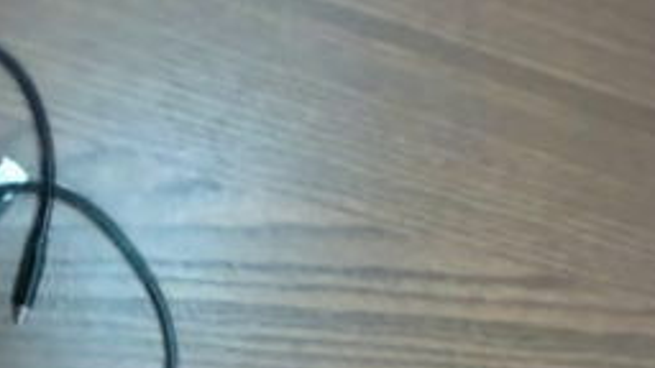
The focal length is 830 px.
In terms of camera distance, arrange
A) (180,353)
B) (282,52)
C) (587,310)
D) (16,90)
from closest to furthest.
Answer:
(16,90)
(180,353)
(282,52)
(587,310)

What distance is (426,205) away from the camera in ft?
1.336

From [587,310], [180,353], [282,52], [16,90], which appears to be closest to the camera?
[16,90]

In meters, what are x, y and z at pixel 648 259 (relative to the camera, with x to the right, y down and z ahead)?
(0.161, 0.040, 0.462)

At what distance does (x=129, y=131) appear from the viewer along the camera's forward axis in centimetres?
34.7

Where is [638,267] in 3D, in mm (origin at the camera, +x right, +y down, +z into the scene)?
(155, 44, 459)

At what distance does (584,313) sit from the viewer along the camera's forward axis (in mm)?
443

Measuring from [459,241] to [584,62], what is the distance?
0.112 meters

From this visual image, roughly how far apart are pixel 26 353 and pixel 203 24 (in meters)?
0.159

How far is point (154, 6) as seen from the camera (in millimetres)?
356

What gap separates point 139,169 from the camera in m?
0.348

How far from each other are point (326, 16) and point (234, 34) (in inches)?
1.76

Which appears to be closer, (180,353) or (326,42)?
(180,353)

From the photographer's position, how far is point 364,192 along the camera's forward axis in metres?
0.393

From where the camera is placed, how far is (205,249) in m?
0.358

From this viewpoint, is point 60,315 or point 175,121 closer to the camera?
point 60,315

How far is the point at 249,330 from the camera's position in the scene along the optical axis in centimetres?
36.4

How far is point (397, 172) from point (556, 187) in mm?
88

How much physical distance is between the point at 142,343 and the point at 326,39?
0.158m

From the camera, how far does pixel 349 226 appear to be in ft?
1.276

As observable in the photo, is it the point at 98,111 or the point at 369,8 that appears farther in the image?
the point at 369,8

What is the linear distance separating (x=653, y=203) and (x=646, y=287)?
43 mm

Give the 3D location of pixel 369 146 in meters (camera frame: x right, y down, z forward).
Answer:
(0.017, -0.016, 0.396)
